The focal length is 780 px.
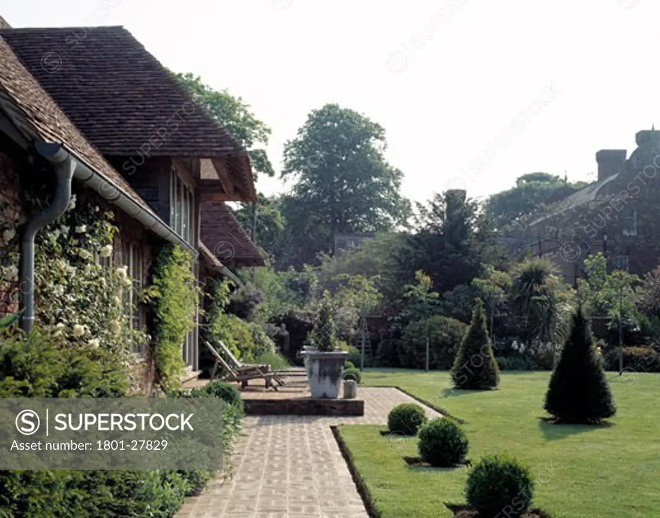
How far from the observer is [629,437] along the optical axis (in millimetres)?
12039

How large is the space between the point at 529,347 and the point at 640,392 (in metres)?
12.5

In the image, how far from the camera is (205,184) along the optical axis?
16.4 m

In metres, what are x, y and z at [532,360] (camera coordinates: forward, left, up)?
(30.48, -7.88, -3.97)

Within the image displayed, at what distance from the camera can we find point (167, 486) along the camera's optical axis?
660cm

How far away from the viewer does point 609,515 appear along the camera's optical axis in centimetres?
702

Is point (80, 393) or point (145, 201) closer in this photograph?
point (80, 393)

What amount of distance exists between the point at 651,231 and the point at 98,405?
4496 centimetres

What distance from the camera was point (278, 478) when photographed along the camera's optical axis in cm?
851

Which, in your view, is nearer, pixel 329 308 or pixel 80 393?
pixel 80 393

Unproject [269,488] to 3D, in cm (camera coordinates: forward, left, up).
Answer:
(791, 62, -233)

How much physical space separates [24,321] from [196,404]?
123 inches

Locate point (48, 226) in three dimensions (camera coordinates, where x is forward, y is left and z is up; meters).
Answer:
(7.25, 2.61, 0.30)

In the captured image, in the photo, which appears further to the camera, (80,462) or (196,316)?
(196,316)

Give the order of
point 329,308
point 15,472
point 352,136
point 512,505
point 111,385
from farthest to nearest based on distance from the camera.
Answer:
point 352,136
point 329,308
point 512,505
point 111,385
point 15,472

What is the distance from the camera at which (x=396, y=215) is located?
5909cm

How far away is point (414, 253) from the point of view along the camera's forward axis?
36.6 metres

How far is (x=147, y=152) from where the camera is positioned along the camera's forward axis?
1165 cm

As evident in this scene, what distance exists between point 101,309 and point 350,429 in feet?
17.5

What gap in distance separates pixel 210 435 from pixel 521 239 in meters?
51.0

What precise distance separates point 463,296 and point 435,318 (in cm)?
356

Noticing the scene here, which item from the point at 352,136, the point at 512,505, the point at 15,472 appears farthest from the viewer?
the point at 352,136

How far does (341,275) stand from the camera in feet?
129
